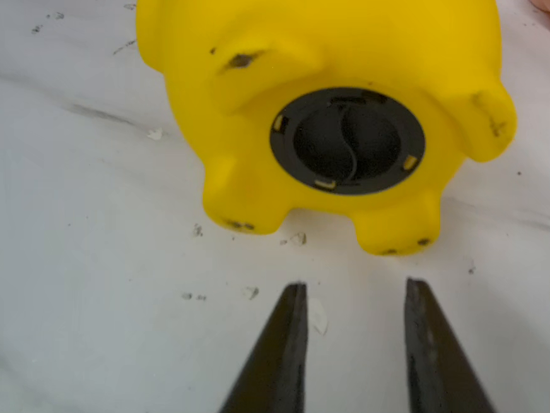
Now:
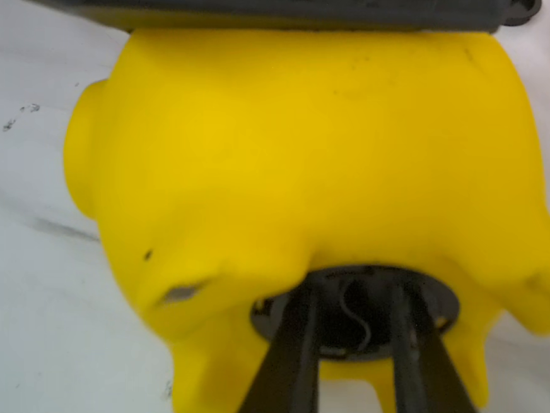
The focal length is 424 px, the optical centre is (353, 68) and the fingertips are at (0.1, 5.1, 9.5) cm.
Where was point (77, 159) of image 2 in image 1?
[149, 10]
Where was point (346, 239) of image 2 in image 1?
[351, 61]
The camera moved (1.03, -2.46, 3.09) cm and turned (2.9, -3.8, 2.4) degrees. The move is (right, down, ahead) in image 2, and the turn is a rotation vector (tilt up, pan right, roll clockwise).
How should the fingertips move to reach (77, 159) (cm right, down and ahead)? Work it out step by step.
Same point in image 1: (149, 10)
Lens distortion: small, but non-square pixels can throw off triangulation
Estimated depth ≈ 9.6 cm
Right of the camera ≈ -6.2 cm
Down from the camera ≈ 1.9 cm
From the fingertips = (right, down, depth) − fingertips = (-6.2, 1.9, 9.6) − (0.1, 5.1, 9.5) = (-6.3, -3.2, 0.1) cm
Between the fingers? no
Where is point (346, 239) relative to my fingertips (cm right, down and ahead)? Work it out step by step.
Same point in image 1: (351, 61)
Lens distortion: small
With the camera's turn undone = (351, 61) rotated by (-2.9, 3.8, -2.4) degrees = (379, 82)
Shift in y = 82 − 239 = -157 px
Pixels from centre = 82 − 68 = 14 px
Depth = (focal length × move down − pixels from centre × move ahead) / shift = (424 × (-2.46) − 14 × 3.09) / (-157) = (-1043.04 − 43.26) / (-157) = -1086.3 / (-157) = 6.9 cm
Right of the camera ≈ -0.1 cm
Down from the camera ≈ 2.6 cm
From the fingertips = (right, down, depth) − fingertips = (-0.1, 2.6, 6.9) − (0.1, 5.1, 9.5) = (-0.2, -2.5, -2.6) cm
Between the fingers? no
